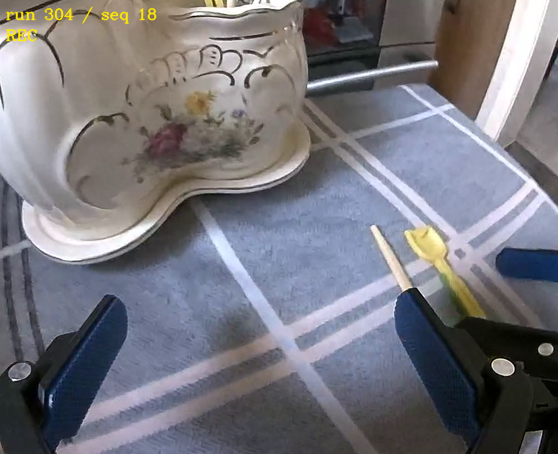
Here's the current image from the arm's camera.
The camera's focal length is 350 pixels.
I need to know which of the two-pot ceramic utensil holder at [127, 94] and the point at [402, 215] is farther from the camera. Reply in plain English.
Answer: The point at [402, 215] is the more distant one.
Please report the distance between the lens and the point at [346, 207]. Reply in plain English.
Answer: 214 mm or so.
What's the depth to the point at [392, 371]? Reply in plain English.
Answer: Depth: 149 mm.
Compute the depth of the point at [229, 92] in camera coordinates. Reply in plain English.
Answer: Depth: 140 mm.
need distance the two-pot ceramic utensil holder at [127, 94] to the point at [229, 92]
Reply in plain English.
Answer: 45 mm or so.
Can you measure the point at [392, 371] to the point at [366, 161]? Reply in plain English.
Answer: It comes to 150 mm.
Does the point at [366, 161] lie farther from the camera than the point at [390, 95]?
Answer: No.
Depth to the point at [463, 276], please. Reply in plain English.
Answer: Roughly 184 mm from the viewpoint.
